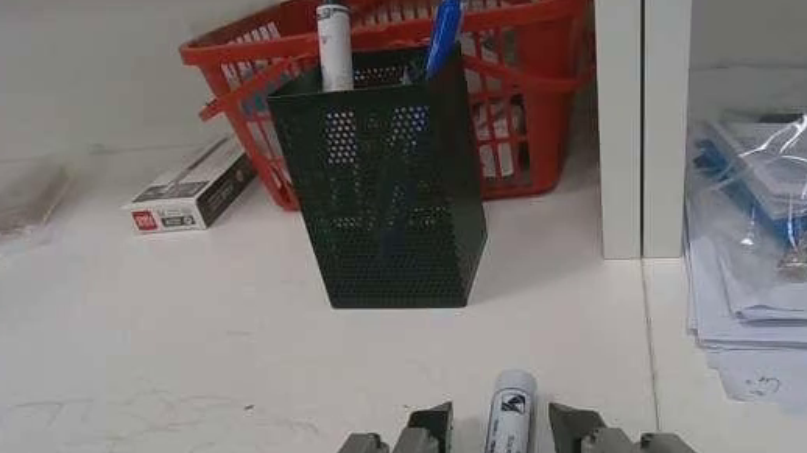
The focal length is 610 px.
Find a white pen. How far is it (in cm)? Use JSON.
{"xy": [511, 427], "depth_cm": 21.2}
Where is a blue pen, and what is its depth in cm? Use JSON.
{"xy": [443, 19], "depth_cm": 27.6}
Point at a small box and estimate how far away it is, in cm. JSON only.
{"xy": [192, 189], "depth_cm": 43.2}
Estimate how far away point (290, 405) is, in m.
0.26
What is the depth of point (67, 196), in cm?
52.5
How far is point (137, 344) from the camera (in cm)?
31.8
